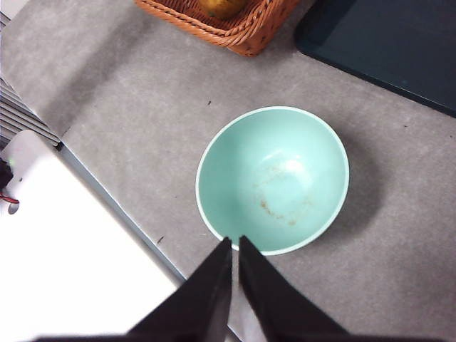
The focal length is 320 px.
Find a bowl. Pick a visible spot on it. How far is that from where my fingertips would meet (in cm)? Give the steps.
Where the fingertips would meet: at (236, 247), depth: about 12.3 cm
Bowl: at (272, 178), depth: about 30.2 cm
Ahead = object depth - fingertip depth = 30.2 - 12.3 = 17.9 cm
Right of the fingertips: about 3.6 cm
Down from the fingertips: about -2.2 cm
Straight-line distance = sqrt(ahead^2 + right^2 + down^2) = sqrt(17.9^2 + 3.6^2 + (-2.2)^2) = 18.4 cm
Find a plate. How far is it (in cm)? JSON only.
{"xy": [387, 39], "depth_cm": 30.5}
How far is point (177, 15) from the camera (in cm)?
33.4
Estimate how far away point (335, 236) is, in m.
0.267
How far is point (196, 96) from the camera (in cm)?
37.1
